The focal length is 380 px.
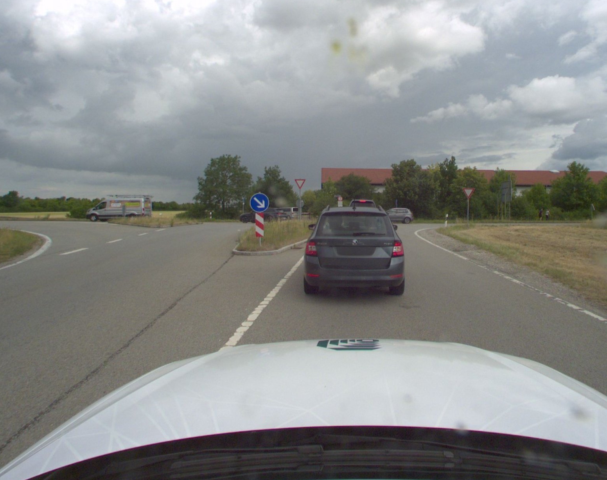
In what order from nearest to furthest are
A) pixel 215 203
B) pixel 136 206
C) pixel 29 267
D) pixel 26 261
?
pixel 29 267 → pixel 26 261 → pixel 136 206 → pixel 215 203

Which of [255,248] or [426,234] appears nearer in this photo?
[255,248]

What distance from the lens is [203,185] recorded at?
51.2 meters

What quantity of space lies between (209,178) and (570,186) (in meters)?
49.1

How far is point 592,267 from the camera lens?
949cm

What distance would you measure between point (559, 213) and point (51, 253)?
54.5 m

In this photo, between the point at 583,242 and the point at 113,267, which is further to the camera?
the point at 583,242

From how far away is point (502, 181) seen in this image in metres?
52.3

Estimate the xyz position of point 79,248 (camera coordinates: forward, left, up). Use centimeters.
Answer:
(1442, 778, -18)

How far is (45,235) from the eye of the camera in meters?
20.1

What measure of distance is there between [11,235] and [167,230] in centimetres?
665

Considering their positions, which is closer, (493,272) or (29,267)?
(493,272)

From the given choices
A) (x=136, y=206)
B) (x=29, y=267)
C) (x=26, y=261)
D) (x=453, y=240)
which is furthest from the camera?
(x=136, y=206)

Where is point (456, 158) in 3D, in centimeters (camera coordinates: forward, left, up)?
(5614, -2401, 1250)

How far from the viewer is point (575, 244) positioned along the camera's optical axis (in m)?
14.7

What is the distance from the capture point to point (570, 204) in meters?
50.4

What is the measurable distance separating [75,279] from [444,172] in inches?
2156

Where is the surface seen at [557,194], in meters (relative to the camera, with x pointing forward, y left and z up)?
(50.35, -36.47, 6.38)

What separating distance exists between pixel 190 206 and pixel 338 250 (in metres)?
47.1

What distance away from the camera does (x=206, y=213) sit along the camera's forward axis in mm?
50144

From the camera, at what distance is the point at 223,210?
2006 inches

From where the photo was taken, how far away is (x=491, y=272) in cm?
824

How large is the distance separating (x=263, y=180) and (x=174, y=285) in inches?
2330
